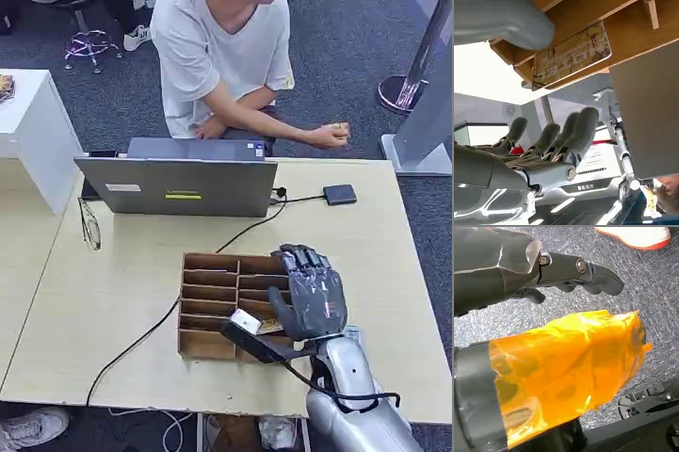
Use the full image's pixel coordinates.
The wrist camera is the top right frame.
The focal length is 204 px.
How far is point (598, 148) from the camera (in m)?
6.075
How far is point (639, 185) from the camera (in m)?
1.816
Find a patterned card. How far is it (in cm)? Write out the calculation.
Pixel: (572, 53)
Edge pixels: (532, 73), (607, 37)
Apparent size = √((607 - 532)² + (73 - 37)²) = 83 px
Actual size ≈ 5.5 cm
Distance from the camera = focal length × actual size / apparent size = 204 × 5.5 / 83 = 13.5 cm
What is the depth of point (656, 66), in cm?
28.4
